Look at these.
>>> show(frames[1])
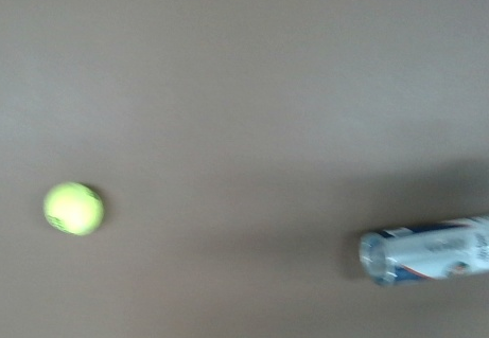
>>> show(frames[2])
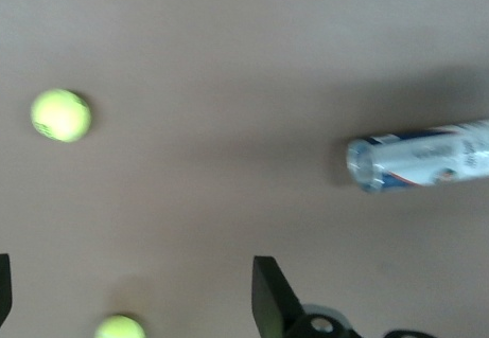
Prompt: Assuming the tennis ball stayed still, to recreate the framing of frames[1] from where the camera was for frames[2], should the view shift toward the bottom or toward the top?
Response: Toward the top.

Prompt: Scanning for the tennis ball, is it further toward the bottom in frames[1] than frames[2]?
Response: Yes.

